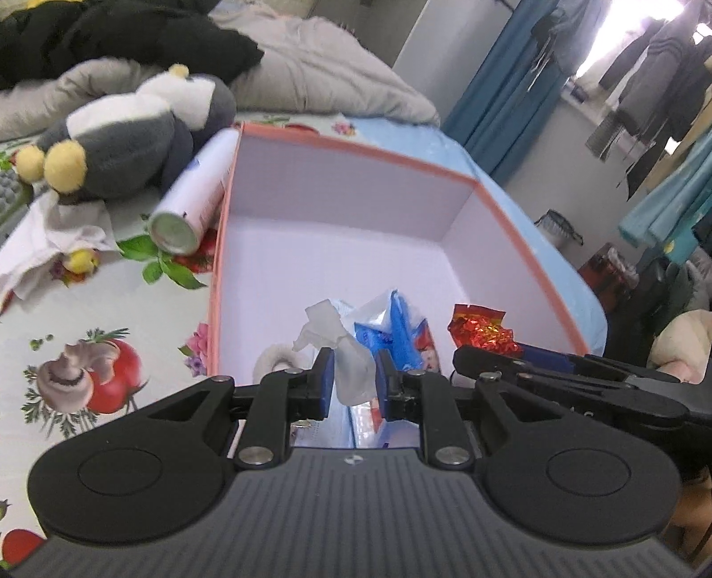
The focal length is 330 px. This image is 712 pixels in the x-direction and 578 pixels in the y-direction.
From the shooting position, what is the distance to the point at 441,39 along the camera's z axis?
1.547m

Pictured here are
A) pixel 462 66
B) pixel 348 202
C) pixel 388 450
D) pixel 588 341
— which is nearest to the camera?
pixel 388 450

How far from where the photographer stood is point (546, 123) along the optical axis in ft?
5.890

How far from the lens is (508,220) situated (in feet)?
1.152

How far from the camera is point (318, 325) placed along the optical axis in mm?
156

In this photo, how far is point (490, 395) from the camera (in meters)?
0.082

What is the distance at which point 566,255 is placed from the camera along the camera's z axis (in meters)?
1.878

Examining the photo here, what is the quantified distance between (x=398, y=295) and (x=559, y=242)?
192.6 centimetres

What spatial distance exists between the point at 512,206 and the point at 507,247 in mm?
455

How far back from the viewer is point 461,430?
0.218 feet

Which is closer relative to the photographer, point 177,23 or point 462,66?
point 177,23

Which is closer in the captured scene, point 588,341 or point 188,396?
point 188,396

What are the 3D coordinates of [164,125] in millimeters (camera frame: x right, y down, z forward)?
(-210, -171, 294)

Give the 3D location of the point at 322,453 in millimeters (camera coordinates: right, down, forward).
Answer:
(-6, 34, 59)

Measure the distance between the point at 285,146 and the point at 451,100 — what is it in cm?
221.0

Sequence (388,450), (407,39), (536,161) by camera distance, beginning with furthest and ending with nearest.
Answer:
(536,161), (407,39), (388,450)

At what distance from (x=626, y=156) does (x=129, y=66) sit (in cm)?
225.8

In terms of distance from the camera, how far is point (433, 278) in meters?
0.416

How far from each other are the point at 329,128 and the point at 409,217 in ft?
1.026

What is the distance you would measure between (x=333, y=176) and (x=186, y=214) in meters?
0.161

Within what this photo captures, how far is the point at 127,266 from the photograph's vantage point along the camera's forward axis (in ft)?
0.890

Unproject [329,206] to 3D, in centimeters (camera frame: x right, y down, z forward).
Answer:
(-3.0, -8.6, 38.4)

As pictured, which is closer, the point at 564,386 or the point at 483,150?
the point at 564,386
